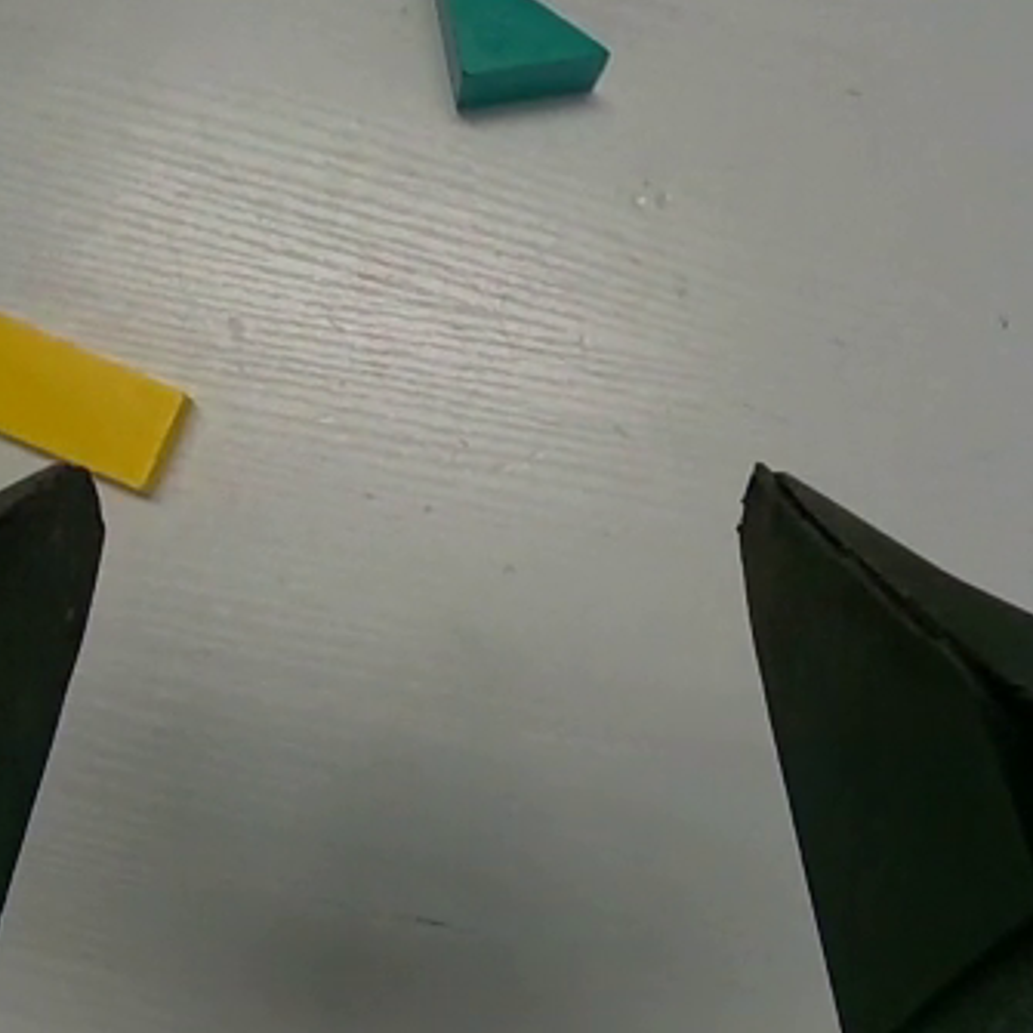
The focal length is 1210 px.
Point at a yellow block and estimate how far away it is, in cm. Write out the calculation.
Pixel: (26, 386)
Edges: (45, 450), (86, 354)
Apparent size = √((86 - 45)² + (450 - 354)²) = 104 px
True size ≈ 2.3 cm
Distance = focal length · true size / apparent size = 1210 · 2.3 / 104 = 26.8 cm
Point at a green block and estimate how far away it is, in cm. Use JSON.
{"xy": [513, 47], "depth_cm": 27.4}
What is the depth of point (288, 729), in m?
0.28
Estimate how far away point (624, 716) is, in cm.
28.0
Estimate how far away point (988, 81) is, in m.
0.31
